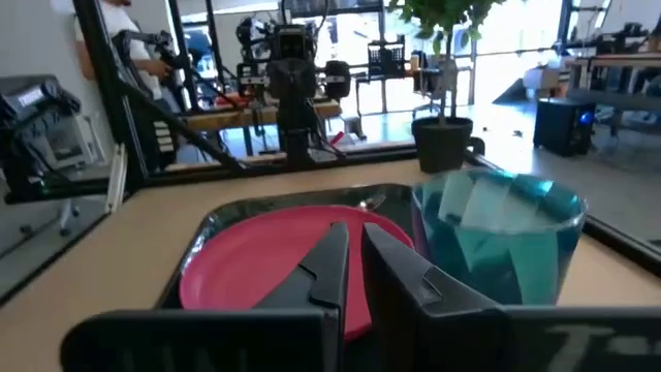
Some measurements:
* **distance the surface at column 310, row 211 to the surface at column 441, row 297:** 43.6 cm
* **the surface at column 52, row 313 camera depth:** 38.2 cm
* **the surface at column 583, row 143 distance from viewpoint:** 210.7 cm
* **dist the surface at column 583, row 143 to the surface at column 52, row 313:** 260.9 cm
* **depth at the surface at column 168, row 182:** 78.2 cm
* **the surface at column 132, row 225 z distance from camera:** 58.6 cm
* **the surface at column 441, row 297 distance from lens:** 6.3 cm
